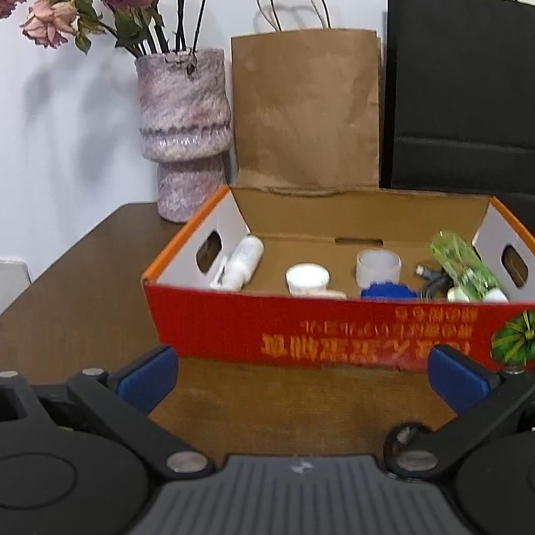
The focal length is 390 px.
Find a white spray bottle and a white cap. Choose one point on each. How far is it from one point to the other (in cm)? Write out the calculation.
White spray bottle: pixel (243, 260), depth ≈ 38.9 cm
White cap: pixel (307, 277), depth ≈ 37.6 cm
Gap across the image ≈ 6.6 cm
Depth gap = 38.9 - 37.6 = 1.3 cm
Distance = √(gap across the image² + depth gap²) = √(6.6² + 1.3²) = 6.7 cm
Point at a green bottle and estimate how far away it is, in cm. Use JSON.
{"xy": [464, 263], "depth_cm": 34.4}
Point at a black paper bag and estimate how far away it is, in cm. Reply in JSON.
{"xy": [477, 105], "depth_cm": 43.8}
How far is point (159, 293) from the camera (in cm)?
26.8
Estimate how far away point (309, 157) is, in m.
0.53
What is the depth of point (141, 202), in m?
0.63
